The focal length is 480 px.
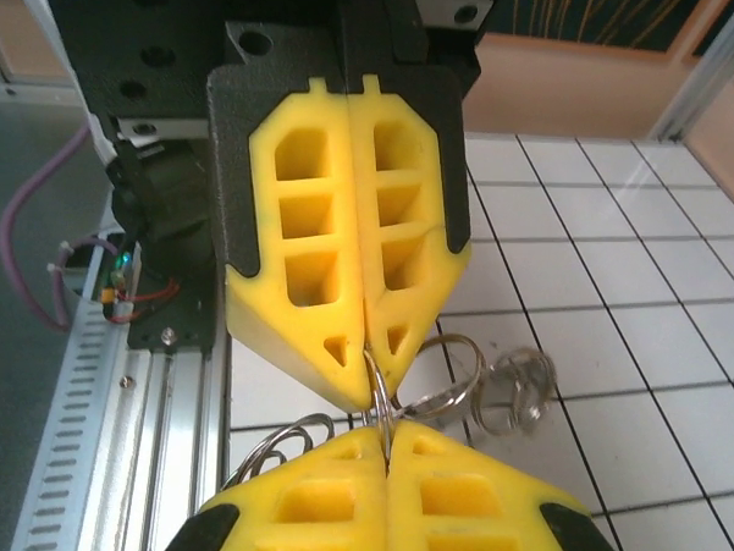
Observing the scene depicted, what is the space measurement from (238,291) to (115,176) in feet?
1.079

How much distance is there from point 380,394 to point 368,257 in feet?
0.089

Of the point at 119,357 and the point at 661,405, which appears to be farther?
the point at 661,405

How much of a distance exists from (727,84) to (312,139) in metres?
0.907

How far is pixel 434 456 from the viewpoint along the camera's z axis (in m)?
0.077

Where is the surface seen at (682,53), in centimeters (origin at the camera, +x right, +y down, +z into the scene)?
(48.5, -34.2, 72.5)

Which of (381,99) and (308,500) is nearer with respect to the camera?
(308,500)

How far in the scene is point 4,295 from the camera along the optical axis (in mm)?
431

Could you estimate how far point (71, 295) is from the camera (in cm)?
44.3

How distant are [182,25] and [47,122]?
606 millimetres

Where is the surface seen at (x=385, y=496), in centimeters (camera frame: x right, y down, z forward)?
(0.3, 3.0, 6.6)

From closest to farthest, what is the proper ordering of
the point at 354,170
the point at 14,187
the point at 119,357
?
the point at 354,170
the point at 119,357
the point at 14,187

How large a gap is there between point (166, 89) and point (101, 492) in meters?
0.339

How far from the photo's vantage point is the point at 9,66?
60.2 cm

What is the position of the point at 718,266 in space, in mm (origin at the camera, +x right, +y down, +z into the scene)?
(445, -11, 596)

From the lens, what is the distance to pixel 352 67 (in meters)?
0.095

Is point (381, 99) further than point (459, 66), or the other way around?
point (459, 66)

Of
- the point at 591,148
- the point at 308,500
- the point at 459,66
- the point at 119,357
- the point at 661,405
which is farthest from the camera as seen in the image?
the point at 591,148

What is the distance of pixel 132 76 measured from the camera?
0.348 ft

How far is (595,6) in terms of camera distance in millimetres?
650

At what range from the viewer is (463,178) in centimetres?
10.4

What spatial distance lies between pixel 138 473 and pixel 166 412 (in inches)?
1.92

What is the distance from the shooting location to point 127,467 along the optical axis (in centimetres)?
36.0
